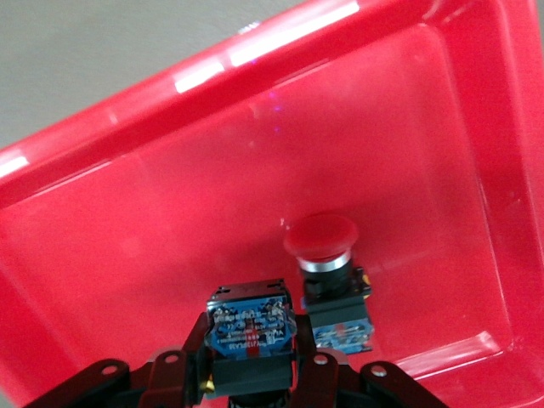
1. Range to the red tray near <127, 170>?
18.6cm
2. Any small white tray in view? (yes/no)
no
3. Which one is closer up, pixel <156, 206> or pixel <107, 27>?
pixel <107, 27>
